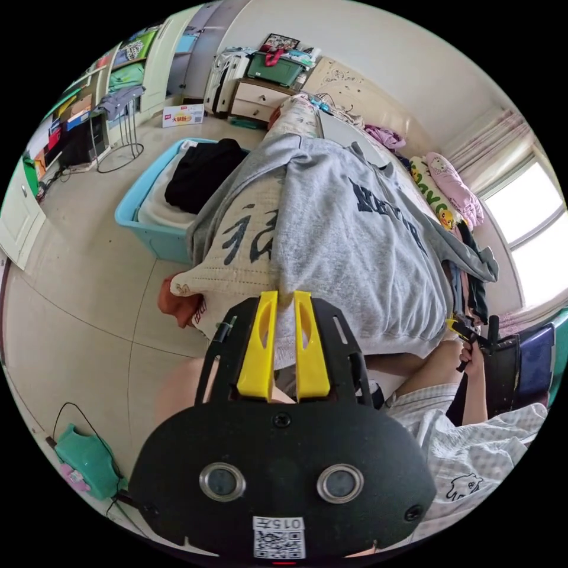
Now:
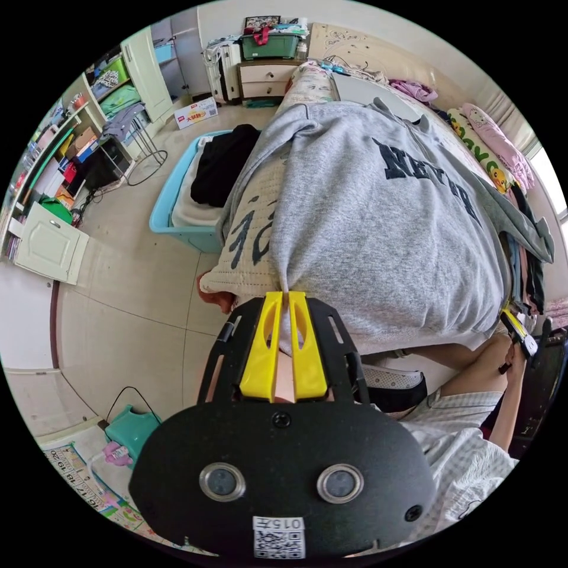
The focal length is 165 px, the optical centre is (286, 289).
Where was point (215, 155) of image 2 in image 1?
[197, 160]
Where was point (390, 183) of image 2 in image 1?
[362, 214]
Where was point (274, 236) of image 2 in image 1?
[280, 238]
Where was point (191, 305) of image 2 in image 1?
[139, 314]
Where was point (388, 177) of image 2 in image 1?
[360, 209]
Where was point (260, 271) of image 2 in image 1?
[256, 269]
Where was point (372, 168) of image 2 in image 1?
[350, 200]
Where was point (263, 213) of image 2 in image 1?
[260, 219]
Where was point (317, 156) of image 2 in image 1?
[311, 182]
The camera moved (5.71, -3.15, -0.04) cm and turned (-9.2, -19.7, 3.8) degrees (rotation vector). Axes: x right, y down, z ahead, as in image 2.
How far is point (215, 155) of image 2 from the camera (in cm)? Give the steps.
Same point in image 1: (197, 160)
Lens distortion: too large to triangulate
Estimated depth ≈ 43.6 cm
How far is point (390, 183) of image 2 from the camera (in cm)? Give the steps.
Same point in image 1: (362, 214)
Lens distortion: too large to triangulate
Estimated depth ≈ 18.8 cm
